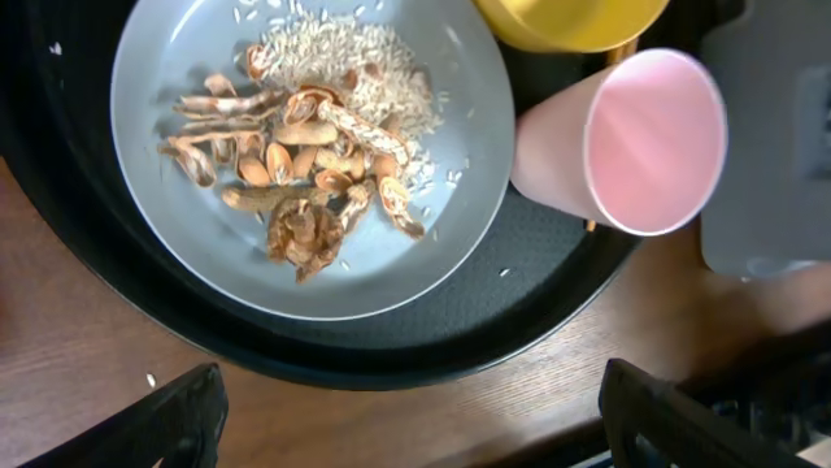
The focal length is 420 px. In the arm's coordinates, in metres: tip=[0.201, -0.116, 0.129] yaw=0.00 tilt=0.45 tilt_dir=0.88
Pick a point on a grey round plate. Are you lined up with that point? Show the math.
Grey round plate: pixel (388, 272)
Going straight down, the gripper lands at: (339, 269)
Gap right in the image: about 0.026 m
Gap up in the image: about -0.003 m
Image right, in the arm's axes = (cos(yaw), sin(yaw)) = (cos(0.00), sin(0.00)) = (1.000, 0.000)
Image up, in the arm's axes = (-sin(yaw), cos(yaw)) = (0.000, 1.000)
Move = gap right * image right + gap up * image up = 0.026 * (1.000, 0.000) + (-0.003) * (0.000, 1.000) = (0.026, -0.003) m
Goal = tip + move = (0.201, -0.116) + (0.026, -0.003) = (0.227, -0.119) m
Length of the move = sqrt(0.026^2 + (-0.003)^2) = 0.026 m
Lined up (within 0.02 m)? 0.026 >= 0.02, so no
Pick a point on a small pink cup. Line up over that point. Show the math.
Small pink cup: pixel (649, 137)
Going straight down, the gripper lands at: (339, 269)
Gap right in the image: about 0.153 m
Gap up in the image: about 0.071 m
Image right, in the arm's axes = (cos(yaw), sin(yaw)) = (cos(0.00), sin(0.00)) = (1.000, 0.000)
Image up, in the arm's axes = (-sin(yaw), cos(yaw)) = (0.000, 1.000)
Move = gap right * image right + gap up * image up = 0.153 * (1.000, 0.000) + 0.071 * (0.000, 1.000) = (0.153, 0.071) m
Goal = tip + move = (0.201, -0.116) + (0.153, 0.071) = (0.354, -0.045) m
Length of the move = sqrt(0.153^2 + 0.071^2) = 0.169 m
Lined up already (within 0.02 m)? 0.169 >= 0.02, so no
